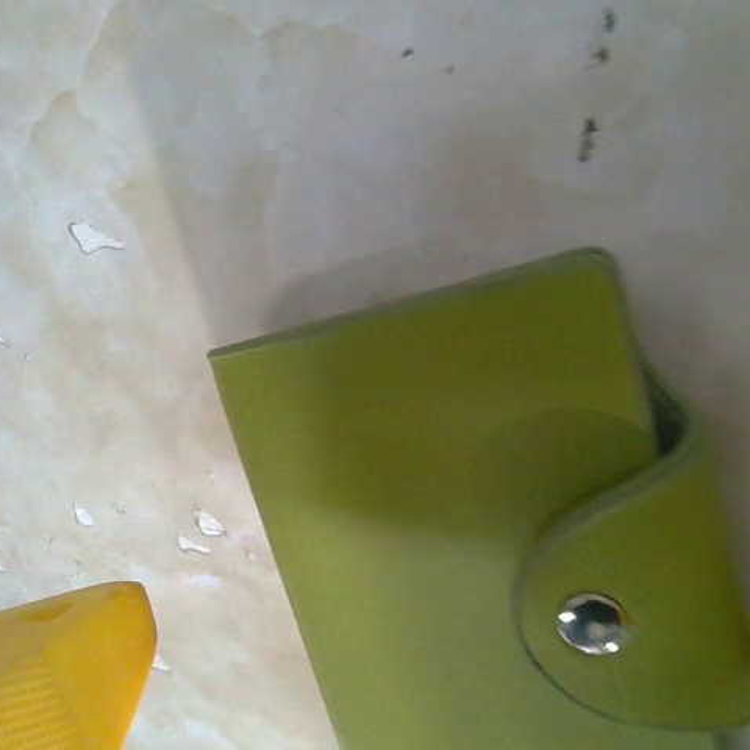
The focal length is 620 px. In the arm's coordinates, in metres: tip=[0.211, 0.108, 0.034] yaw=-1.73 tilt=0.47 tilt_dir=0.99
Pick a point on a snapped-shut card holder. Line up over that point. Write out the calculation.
Snapped-shut card holder: pixel (405, 469)
Spot straight below the gripper: (471, 592)
Offset right in the picture ~ -0.010 m
Offset up in the picture ~ 0.021 m
Picture right, in the arm's axes = (cos(yaw), sin(yaw)) = (cos(-1.73), sin(-1.73)) = (-0.159, -0.987)
Picture up, in the arm's axes = (-sin(yaw), cos(yaw)) = (0.987, -0.159)
Move = offset right * picture right + offset up * picture up = -0.010 * (-0.159, -0.987) + 0.021 * (0.987, -0.159) = (0.022, 0.007) m
Target = tip + move = (0.211, 0.108) + (0.022, 0.007) = (0.233, 0.115) m
Length of the move = sqrt(0.022**2 + 0.007**2) = 0.023 m
Already lined up (within 0.02 m)? 0.023 >= 0.02, so no
